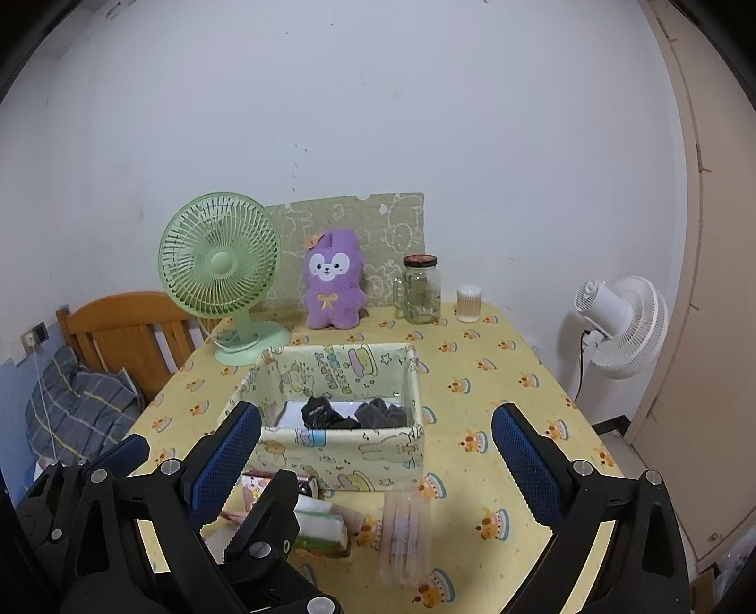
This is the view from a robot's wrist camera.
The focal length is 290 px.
(1) If someone denied that the purple plush bunny is nearer the camera than the green desk fan seen at [219, 256], would they be right or wrong?
Solution: Right
(2) Stretching a string straight from the camera to each, which of the green desk fan seen at [219, 256] or the purple plush bunny needs less string?
Solution: The green desk fan
(3) Which sideways nudge to the green desk fan seen at [219, 256] is the risky one with the white fan seen at [610, 310] nearby, right or left from the camera's view?
Solution: Right
(4) Would the white fan seen at [610, 310] sit on the right once the photo is rotated through 180 degrees?
Solution: No
(5) If a laser pointer held at the green desk fan seen at [219, 256] put its dot on the purple plush bunny, in which direction across the image was it shining, right or left?
Solution: Right
